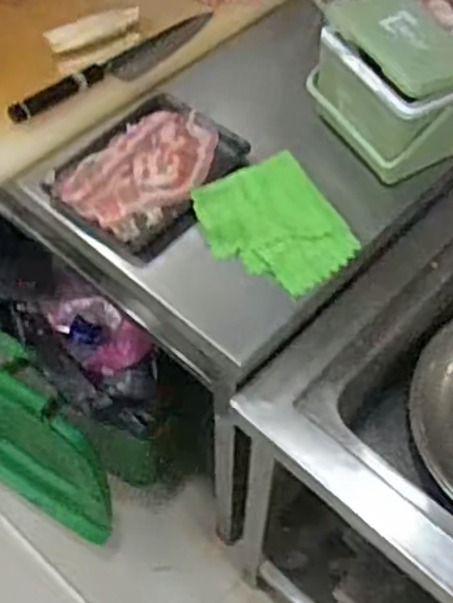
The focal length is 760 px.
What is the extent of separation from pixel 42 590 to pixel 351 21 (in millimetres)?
1139

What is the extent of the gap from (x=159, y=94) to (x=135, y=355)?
37.6cm

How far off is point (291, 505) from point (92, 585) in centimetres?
43.3

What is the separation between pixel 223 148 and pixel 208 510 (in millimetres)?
772

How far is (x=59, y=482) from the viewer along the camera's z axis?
4.670 feet

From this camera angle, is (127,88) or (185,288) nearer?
(185,288)

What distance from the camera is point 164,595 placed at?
144.4 cm

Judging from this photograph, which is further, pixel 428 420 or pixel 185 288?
pixel 428 420

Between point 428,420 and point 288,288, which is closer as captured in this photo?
point 288,288

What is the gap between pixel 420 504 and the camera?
2.622ft

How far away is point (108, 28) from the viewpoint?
42.21 inches

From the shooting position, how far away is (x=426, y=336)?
3.510 ft

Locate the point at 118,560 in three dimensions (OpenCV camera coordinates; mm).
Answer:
(-205, 494, 1452)

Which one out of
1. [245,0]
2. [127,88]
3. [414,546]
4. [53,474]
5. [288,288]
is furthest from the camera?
[53,474]

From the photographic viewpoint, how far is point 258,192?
0.922m

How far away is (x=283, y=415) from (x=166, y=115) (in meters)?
0.428

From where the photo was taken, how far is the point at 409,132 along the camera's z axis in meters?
0.903

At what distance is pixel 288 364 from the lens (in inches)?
34.12

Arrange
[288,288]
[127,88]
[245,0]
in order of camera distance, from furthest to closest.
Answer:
[245,0]
[127,88]
[288,288]

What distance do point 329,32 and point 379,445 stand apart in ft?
1.862

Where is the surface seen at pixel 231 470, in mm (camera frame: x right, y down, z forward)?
(7, 248, 1114)

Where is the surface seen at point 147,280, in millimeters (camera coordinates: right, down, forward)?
(-91, -24, 887)

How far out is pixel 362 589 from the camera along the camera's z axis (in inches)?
48.13
